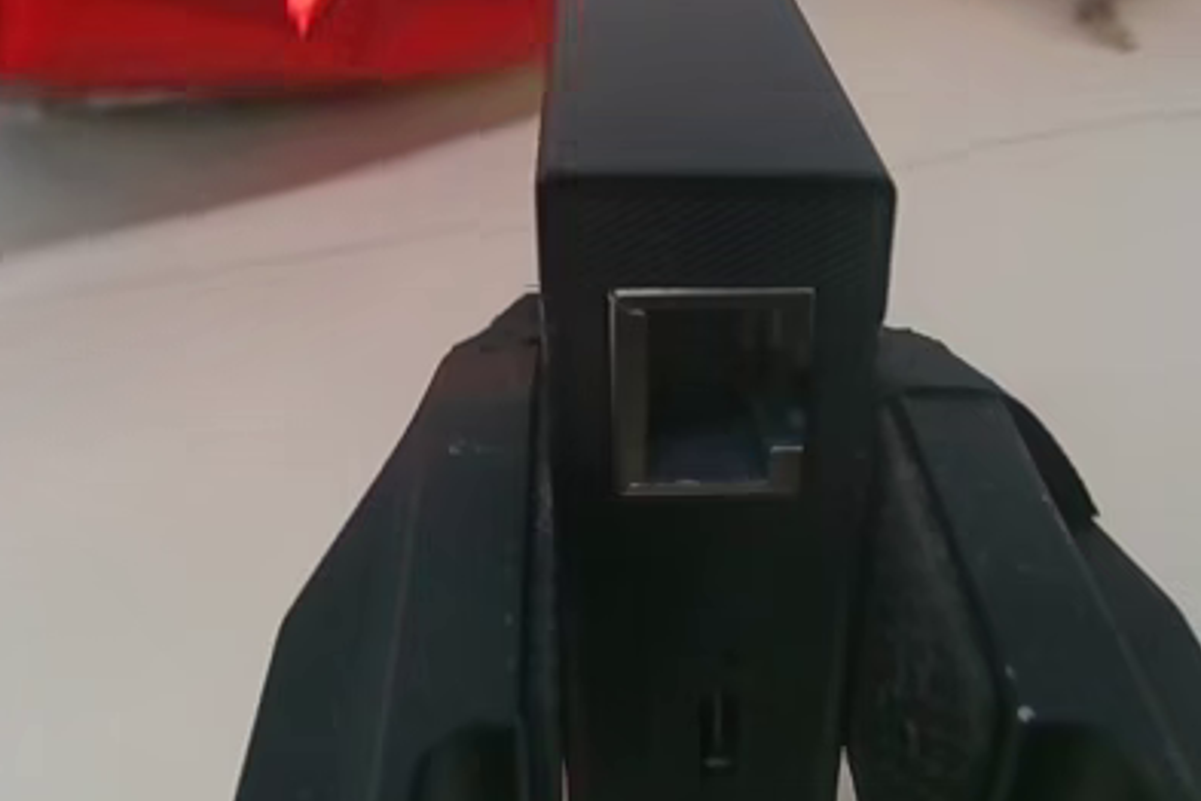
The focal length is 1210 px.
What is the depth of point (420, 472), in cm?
7.0
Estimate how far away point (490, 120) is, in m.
0.271
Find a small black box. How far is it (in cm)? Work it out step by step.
Pixel: (716, 200)
Edge pixels: (548, 418), (872, 418)
Size in the image = 872 - 548 = 324 px
Actual size ≈ 1.9 cm
Distance = focal length * actual size / size in the image = 1210 * 1.9 / 324 = 7.1 cm
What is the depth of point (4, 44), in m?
0.194
